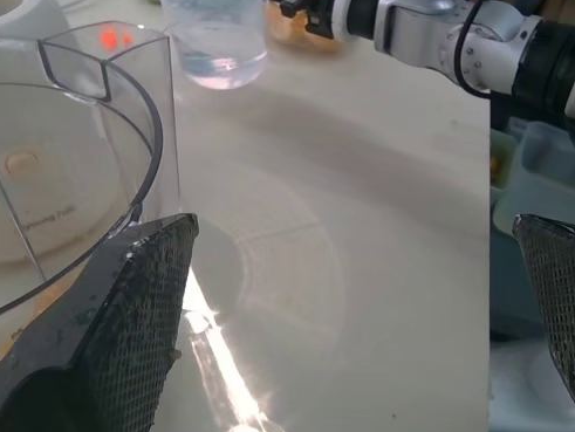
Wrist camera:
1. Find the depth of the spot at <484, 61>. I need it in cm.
32.7 centimetres
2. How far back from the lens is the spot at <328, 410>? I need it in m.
0.272 metres
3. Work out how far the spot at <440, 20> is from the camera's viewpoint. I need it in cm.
33.6 centimetres
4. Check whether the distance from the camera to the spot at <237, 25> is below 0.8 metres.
Yes
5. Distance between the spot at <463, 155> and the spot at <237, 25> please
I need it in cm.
24.6 centimetres
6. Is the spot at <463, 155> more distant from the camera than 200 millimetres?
Yes
